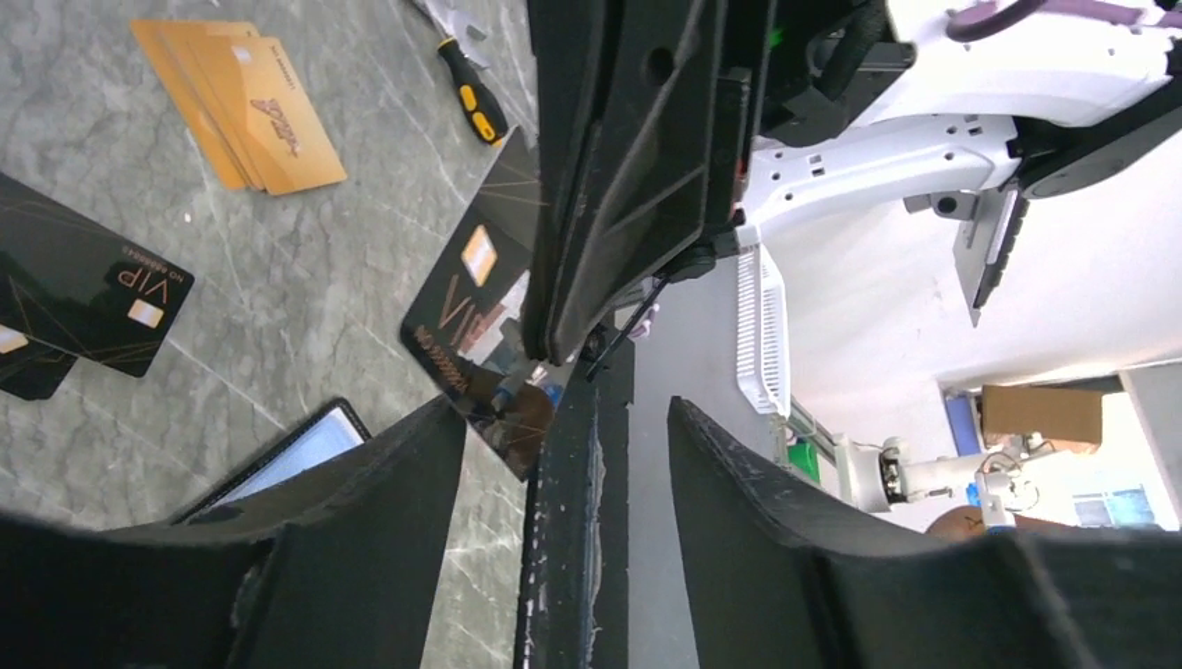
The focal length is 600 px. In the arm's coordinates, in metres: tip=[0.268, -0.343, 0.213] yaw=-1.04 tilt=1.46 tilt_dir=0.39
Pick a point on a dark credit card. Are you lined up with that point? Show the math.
Dark credit card: at (35, 365)
Spot straight below the gripper: (525, 420)
Offset right in the picture ≈ -0.076 m
Offset up in the picture ≈ 0.038 m
Picture right, in the arm's axes = (cos(yaw), sin(yaw)) = (cos(-1.04), sin(-1.04)) = (0.506, -0.862)
Picture up, in the arm's axes = (-sin(yaw), cos(yaw)) = (0.862, 0.506)
Move = offset right × picture right + offset up × picture up = -0.076 × (0.506, -0.862) + 0.038 × (0.862, 0.506) = (-0.006, 0.085) m
New position = tip + move = (0.268, -0.343) + (-0.006, 0.085) = (0.262, -0.258) m
Length of the move = √((-0.006)² + 0.085²) = 0.085 m
Lined up (within 0.02 m)? 0.085 ≥ 0.02, so no
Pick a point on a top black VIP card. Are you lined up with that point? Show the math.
Top black VIP card: at (92, 293)
Spot straight below the gripper: (525, 420)
Offset right in the picture ≈ -0.070 m
Offset up in the picture ≈ 0.072 m
Picture right, in the arm's axes = (cos(yaw), sin(yaw)) = (cos(-1.04), sin(-1.04)) = (0.506, -0.862)
Picture up, in the arm's axes = (-sin(yaw), cos(yaw)) = (0.862, 0.506)
Move = offset right × picture right + offset up × picture up = -0.070 × (0.506, -0.862) + 0.072 × (0.862, 0.506) = (0.027, 0.097) m
New position = tip + move = (0.268, -0.343) + (0.027, 0.097) = (0.295, -0.246) m
Length of the move = √(0.027² + 0.097²) = 0.101 m
Lined up (within 0.02 m)? 0.101 ≥ 0.02, so no
